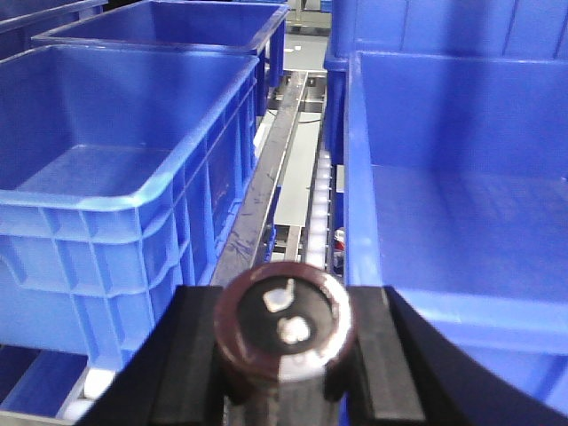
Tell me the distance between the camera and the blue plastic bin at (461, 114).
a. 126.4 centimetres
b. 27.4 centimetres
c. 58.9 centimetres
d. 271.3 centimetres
c. 58.9 centimetres
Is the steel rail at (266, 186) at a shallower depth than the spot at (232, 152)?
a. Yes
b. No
b. No
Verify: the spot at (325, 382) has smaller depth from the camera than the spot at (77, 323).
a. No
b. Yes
b. Yes
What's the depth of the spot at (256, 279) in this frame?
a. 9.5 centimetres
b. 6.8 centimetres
a. 9.5 centimetres
